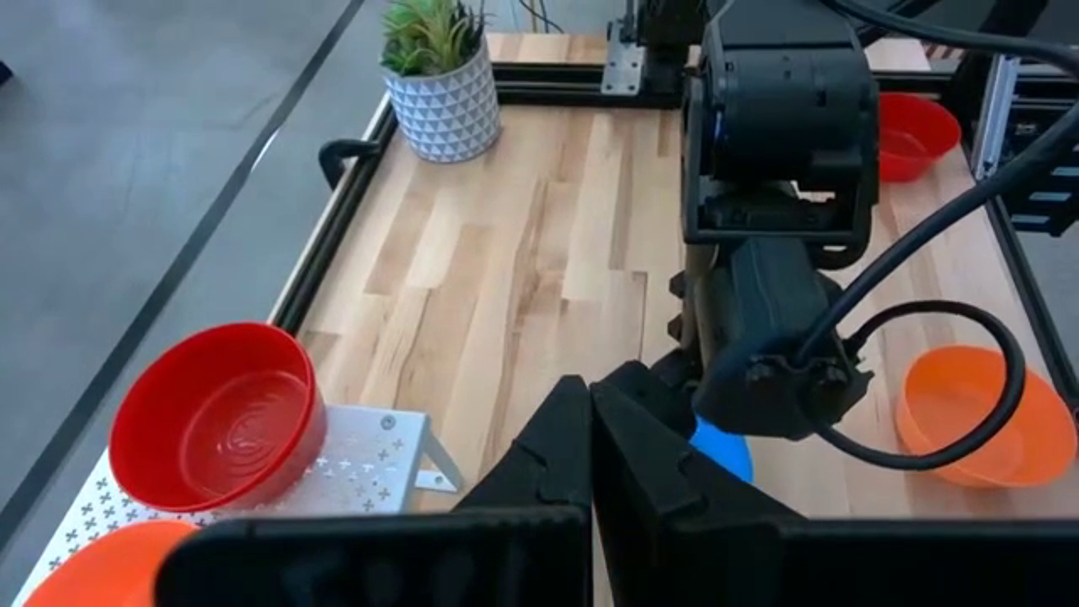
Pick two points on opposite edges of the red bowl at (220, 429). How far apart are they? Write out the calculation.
Physical size ≈ 12.3 cm
Edges: (109, 454), (317, 391)
Size in pixels = √((317 - 109)² + (454 - 391)²) = 217 px
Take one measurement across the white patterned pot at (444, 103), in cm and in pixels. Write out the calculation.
Physical size ≈ 12.4 cm
Edges: (399, 123), (494, 95)
Size in pixels = √((494 - 399)² + (123 - 95)²) = 99 px
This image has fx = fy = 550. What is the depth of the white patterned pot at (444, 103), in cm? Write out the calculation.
Depth = focal length × physical size / size in pixels = 550 × 12.4 / 99 = 68.9 cm
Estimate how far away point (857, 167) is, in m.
0.228
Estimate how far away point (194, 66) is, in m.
2.546
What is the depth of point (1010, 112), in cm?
67.5
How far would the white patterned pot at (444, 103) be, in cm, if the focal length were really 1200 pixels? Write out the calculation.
Depth = focal length × physical size / size in pixels = 1200 × 12.4 / 99 = 150.3 cm
